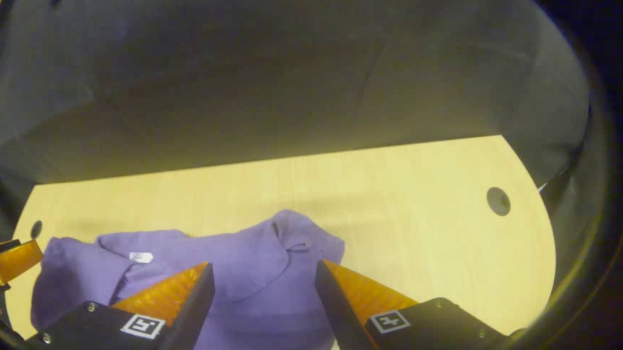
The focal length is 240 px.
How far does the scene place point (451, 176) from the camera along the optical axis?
1.047 ft

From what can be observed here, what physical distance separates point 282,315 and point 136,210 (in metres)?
0.28

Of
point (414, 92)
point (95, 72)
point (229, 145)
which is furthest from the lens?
point (229, 145)

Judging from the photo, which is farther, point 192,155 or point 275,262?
point 192,155

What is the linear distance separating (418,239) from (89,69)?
44.6 centimetres

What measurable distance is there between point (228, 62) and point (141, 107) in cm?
12.6

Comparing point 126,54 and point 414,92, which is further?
point 414,92

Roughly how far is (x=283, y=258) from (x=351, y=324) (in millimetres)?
139

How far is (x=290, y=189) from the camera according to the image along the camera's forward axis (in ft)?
1.01

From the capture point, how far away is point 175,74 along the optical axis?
0.18 m

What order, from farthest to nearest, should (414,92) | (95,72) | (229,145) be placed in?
(229,145)
(414,92)
(95,72)

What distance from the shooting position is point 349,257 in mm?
247

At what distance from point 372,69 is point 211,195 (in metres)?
0.28

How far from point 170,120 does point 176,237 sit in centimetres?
16.6

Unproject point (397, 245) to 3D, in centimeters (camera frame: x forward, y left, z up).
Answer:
(25.5, -10.7, -9.5)

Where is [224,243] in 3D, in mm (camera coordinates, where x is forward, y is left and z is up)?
(225, 91, -85)

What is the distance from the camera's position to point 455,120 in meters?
0.32

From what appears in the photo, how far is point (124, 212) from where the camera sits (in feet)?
0.90

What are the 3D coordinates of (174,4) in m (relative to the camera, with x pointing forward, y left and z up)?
(0.115, 0.102, 0.163)

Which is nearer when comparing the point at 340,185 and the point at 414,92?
the point at 414,92

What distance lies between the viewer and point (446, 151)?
1.151 ft

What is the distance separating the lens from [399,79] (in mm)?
236

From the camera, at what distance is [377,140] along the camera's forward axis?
0.33 meters
